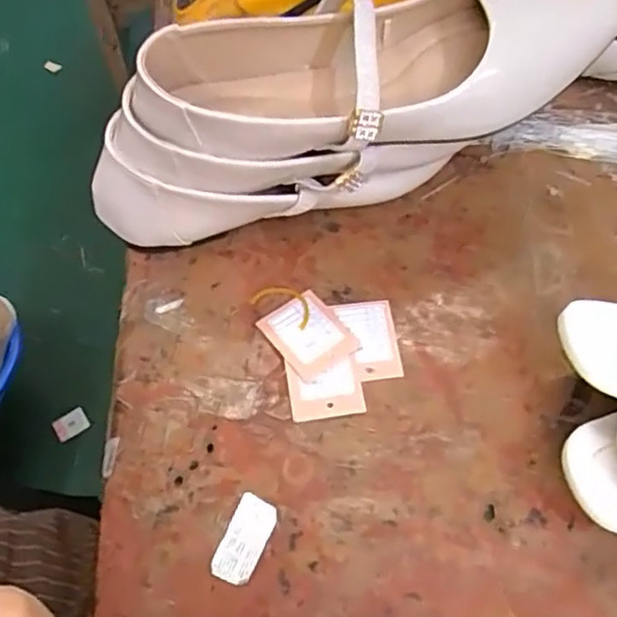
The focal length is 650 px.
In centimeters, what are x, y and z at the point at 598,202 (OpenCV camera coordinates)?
(18.7, -6.9, 41.4)

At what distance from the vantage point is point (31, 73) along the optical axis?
1.611 metres

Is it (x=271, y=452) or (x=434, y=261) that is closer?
(x=271, y=452)

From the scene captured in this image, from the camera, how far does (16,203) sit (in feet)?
5.538

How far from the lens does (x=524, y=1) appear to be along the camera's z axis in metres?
0.346

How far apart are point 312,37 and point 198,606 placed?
294 mm

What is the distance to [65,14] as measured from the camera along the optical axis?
1.661m

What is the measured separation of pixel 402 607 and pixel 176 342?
18.1cm

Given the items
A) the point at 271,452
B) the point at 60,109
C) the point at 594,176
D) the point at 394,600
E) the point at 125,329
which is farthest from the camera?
the point at 60,109

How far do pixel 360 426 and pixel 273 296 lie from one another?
0.093 metres

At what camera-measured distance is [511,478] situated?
0.331 metres

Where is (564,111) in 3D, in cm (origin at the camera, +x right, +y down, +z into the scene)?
(17.6, -13.5, 43.8)

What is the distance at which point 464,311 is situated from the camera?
1.240 ft

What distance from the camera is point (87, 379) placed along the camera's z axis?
3.622ft

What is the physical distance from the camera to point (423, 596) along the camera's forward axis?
1.007ft

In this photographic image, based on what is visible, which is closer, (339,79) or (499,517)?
(499,517)

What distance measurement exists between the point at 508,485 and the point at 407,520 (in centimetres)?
5.5

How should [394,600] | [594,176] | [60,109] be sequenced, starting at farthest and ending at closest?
[60,109] → [594,176] → [394,600]

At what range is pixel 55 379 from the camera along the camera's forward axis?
111.0 centimetres

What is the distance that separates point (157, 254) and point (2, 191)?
4.862ft

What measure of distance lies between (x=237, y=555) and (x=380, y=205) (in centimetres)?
21.9

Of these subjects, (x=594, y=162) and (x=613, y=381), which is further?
(x=594, y=162)

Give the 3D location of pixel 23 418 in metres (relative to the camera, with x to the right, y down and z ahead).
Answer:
(-0.462, 0.177, 1.084)
